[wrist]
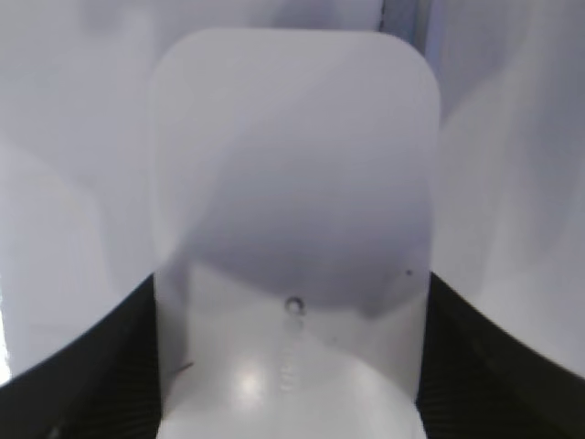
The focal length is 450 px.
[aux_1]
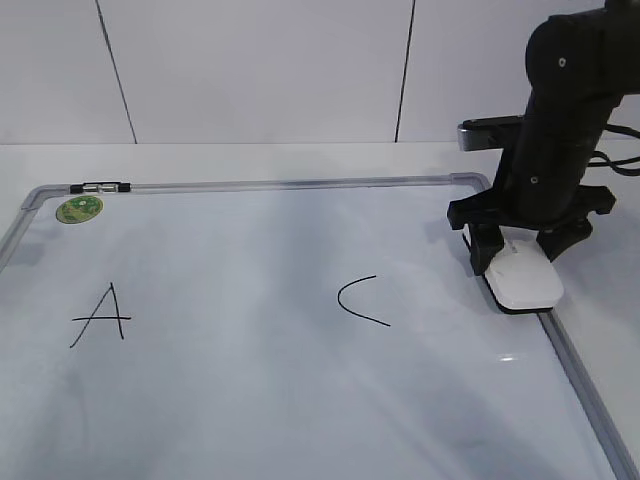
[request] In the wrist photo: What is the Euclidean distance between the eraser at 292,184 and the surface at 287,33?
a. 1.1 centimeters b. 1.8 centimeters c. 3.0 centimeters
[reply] c.
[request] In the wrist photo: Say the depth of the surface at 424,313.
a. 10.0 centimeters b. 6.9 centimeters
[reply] a.
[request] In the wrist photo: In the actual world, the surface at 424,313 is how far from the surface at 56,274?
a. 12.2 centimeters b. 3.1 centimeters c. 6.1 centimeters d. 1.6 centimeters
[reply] a.
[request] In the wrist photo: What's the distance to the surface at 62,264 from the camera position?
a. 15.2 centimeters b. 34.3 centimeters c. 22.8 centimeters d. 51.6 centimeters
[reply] a.
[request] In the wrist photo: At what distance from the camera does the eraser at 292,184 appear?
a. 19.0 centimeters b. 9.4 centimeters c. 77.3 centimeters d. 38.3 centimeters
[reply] b.
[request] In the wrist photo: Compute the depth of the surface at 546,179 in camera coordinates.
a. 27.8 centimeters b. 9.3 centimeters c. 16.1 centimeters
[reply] c.
